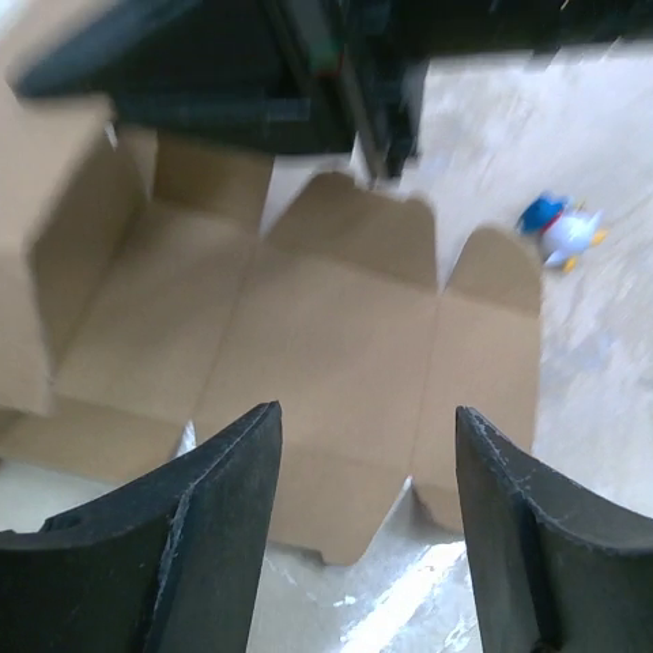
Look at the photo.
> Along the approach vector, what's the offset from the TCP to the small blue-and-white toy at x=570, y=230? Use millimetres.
167
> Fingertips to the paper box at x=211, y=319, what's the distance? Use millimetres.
131
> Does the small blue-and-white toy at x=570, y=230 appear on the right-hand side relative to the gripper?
yes
